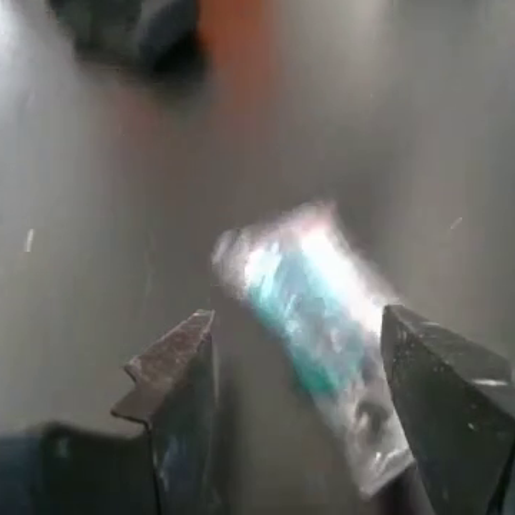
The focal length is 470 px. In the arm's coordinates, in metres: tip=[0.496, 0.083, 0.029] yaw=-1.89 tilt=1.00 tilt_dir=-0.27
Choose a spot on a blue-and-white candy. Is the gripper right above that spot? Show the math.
Blue-and-white candy: at (315, 322)
Where the gripper would land: (299, 373)
Error right in the image ≈ 0.005 m
Error up in the image ≈ 0.015 m
Image right, in the arm's axes = (cos(yaw), sin(yaw)) = (cos(-1.89), sin(-1.89)) = (-0.314, -0.949)
Image up, in the arm's axes = (-sin(yaw), cos(yaw)) = (0.949, -0.314)
Move = error right × image right + error up × image up = 0.005 × (-0.314, -0.949) + 0.015 × (0.949, -0.314) = (0.013, -0.009) m
Goal = tip + move = (0.496, 0.083) + (0.013, -0.009) = (0.509, 0.074) m
Length of the move = √(0.013² + (-0.009)²) = 0.016 m
Lined up (within 0.02 m)? 0.016 < 0.02, so yes
